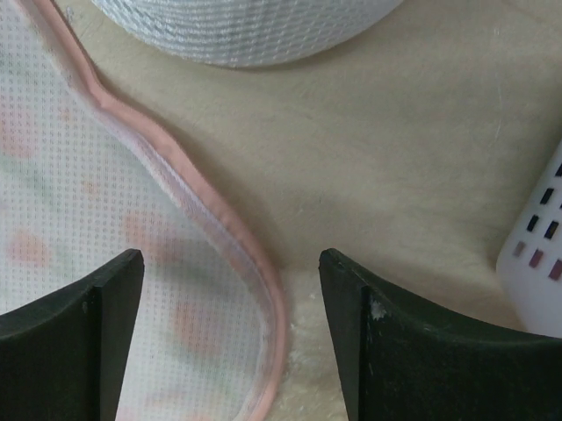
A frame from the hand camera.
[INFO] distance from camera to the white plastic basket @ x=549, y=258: 12 cm
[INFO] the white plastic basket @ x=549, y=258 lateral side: right
